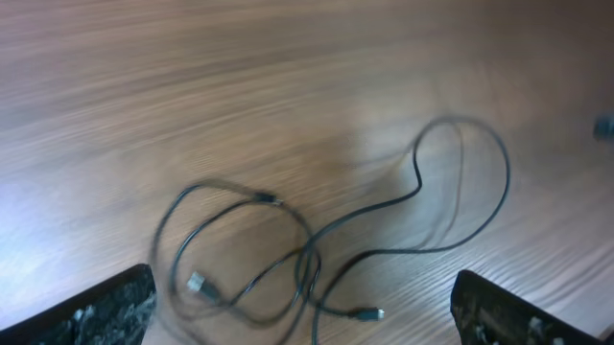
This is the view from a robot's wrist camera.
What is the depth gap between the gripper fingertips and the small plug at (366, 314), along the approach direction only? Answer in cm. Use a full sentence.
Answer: The gripper's remaining advance to be level with the small plug at (366, 314) is 15.8 centimetres.
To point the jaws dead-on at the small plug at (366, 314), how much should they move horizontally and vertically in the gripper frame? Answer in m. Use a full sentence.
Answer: Aligning the claw with the small plug at (366, 314) in the gripper frame takes 0.062 metres right and 0.206 metres down.
